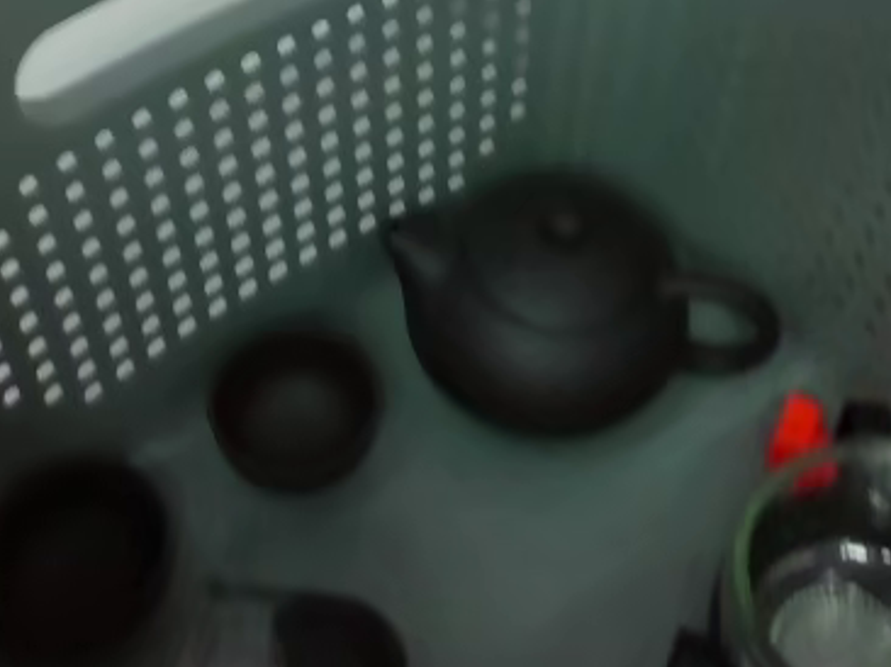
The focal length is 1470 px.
**Question:** Which way in the image should the black teapot be dragged so it ends up nearer the dark teacup, left or right?
**Answer:** Left

**Question:** Would a left-to-right scan of this photo reach the dark teacup before the black teapot?
**Answer:** Yes

